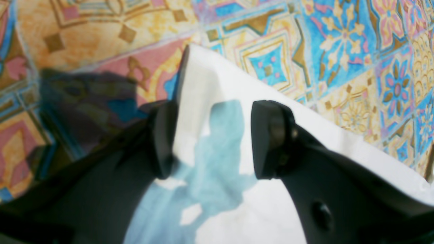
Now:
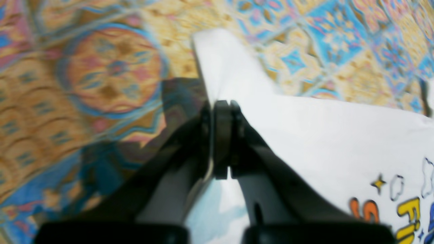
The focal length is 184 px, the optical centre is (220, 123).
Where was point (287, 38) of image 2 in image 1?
[266, 28]
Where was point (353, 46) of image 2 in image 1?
[355, 63]
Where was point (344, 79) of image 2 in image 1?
[332, 108]
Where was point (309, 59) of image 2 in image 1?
[293, 70]
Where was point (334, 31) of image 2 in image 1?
[337, 33]
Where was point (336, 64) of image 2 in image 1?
[327, 85]
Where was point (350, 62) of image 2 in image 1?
[345, 85]
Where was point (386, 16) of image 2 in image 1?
[403, 29]
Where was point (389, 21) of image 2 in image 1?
[404, 36]
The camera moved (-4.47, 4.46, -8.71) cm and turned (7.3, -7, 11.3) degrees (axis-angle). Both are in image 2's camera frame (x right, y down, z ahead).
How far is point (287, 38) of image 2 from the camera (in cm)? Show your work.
In image 1: (266, 28)
Lens distortion: small
Corrected for the turn = (266, 28) rotated by (-7.3, 7, -11.3) degrees = (270, 44)
Shift in x = 270 - 287 = -17 px
Pixels from centre = 270 - 220 = 50 px
Depth = (focal length * move right - pixels from centre * move ahead) / shift = (184 * (-4.47) - 50 * (-8.71)) / (-17) = (-822.48 - (-435.5)) / (-17) = -386.98 / (-17) = 22.8 cm
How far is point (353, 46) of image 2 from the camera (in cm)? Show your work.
In image 1: (355, 63)
Lens distortion: small
Corrected for the turn = (355, 63) rotated by (-7.3, 7, -11.3) degrees = (372, 55)
Shift in x = 372 - 353 = 19 px
Pixels from centre = 372 - 220 = 152 px
Depth = (focal length * move right - pixels from centre * move ahead) / shift = (184 * (-4.47) - 152 * (-8.71)) / 19 = (-822.48 - (-1323.92)) / 19 = 501.44 / 19 = 26.4 cm
